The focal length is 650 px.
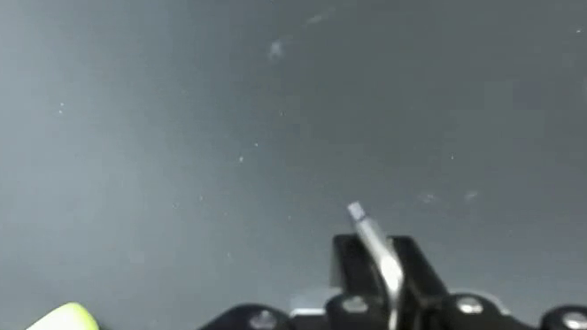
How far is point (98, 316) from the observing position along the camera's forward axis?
1.156 ft

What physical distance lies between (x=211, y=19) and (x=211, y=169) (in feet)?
0.314

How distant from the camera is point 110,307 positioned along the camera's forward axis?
13.94 inches

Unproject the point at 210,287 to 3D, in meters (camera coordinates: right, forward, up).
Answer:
(-0.048, 0.366, -0.071)

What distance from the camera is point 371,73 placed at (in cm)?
41.5

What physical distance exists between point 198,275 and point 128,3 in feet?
0.568

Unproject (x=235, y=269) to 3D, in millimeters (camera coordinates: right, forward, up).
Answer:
(-34, 371, -60)

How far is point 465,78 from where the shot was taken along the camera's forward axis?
42.5 cm

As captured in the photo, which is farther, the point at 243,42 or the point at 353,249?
the point at 243,42

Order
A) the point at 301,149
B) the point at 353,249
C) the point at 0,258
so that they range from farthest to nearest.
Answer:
the point at 301,149 → the point at 0,258 → the point at 353,249

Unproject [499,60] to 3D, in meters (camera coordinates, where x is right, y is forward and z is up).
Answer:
(0.133, 0.433, 0.067)

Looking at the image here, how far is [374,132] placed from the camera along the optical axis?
0.406 m

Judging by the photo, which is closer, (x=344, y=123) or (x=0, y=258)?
(x=0, y=258)

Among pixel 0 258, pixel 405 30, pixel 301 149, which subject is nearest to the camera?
pixel 0 258

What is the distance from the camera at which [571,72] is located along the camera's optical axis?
1.440ft

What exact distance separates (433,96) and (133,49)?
189 mm

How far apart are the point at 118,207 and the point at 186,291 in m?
0.062

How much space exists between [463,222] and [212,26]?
195 millimetres

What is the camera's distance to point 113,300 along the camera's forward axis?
35.6cm

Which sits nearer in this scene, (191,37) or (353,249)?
(353,249)

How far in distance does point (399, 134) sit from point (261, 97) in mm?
89

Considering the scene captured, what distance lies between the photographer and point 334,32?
0.419m

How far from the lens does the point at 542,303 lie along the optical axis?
0.396 m
